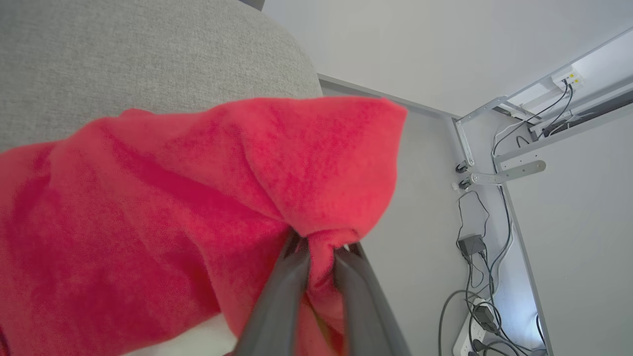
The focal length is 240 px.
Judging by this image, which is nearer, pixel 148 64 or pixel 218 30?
pixel 148 64

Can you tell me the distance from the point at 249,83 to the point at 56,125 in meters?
0.151

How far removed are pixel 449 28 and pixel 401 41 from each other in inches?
4.57

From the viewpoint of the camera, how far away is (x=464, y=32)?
57.9 centimetres

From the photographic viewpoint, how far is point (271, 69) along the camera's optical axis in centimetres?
26.6

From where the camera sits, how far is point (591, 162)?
618 millimetres

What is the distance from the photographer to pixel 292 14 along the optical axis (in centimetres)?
46.3

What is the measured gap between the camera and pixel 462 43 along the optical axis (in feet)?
1.994

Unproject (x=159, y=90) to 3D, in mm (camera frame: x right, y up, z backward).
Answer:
(-122, 84, -188)

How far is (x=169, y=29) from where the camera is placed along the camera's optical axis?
0.216 meters

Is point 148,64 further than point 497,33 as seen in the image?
No

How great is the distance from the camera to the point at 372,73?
0.649 meters

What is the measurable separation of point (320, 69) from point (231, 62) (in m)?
0.426

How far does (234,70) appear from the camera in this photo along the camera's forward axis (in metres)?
0.236

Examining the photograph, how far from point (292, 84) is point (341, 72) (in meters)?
0.411

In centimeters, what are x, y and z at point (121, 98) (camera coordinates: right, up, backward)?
(-13.9, 7.1, -17.1)

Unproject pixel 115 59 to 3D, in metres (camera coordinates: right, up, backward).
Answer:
(-0.152, 0.106, -0.180)

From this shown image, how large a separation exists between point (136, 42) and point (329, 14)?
0.405m

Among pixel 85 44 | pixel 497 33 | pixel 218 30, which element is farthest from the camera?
pixel 497 33

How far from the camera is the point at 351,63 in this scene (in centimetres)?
60.3

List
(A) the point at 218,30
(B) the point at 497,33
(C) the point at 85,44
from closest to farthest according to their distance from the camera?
(C) the point at 85,44
(A) the point at 218,30
(B) the point at 497,33

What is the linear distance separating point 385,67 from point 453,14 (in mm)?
177

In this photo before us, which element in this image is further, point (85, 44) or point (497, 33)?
point (497, 33)
